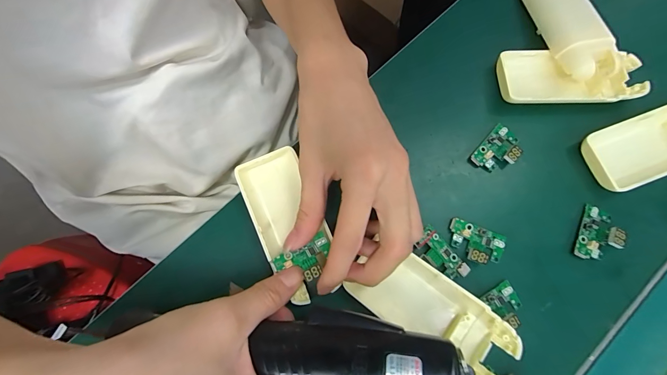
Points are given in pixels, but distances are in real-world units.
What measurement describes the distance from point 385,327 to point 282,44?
0.338 metres

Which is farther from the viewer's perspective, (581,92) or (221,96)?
(221,96)

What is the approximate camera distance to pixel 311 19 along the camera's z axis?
22.8 cm

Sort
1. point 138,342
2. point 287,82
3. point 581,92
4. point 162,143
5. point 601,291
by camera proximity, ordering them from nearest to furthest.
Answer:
point 138,342 → point 601,291 → point 581,92 → point 162,143 → point 287,82

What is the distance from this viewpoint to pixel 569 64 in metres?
0.234

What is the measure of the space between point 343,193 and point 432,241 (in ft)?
0.278

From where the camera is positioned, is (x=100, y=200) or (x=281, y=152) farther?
(x=100, y=200)

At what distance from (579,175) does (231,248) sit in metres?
0.266

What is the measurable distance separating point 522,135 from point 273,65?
27.4 cm

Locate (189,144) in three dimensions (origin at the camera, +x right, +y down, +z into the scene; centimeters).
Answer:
(-14.3, -4.3, 31.1)

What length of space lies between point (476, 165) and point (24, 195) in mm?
1182

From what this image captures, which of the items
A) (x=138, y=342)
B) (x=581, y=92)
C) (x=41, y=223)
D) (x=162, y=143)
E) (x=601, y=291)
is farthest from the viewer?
(x=41, y=223)

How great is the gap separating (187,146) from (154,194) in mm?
69

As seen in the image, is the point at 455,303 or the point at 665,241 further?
the point at 665,241

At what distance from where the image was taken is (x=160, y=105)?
294mm

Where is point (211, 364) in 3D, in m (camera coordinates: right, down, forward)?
(-0.056, 0.080, 0.143)

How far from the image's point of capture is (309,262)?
0.680ft

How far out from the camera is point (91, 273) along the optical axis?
0.501 meters

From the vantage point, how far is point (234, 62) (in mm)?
320

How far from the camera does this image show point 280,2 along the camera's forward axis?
0.928ft

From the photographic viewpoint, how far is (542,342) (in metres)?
0.219

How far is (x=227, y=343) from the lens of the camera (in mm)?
151

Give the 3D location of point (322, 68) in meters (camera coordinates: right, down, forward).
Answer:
(-0.007, -0.077, 0.202)
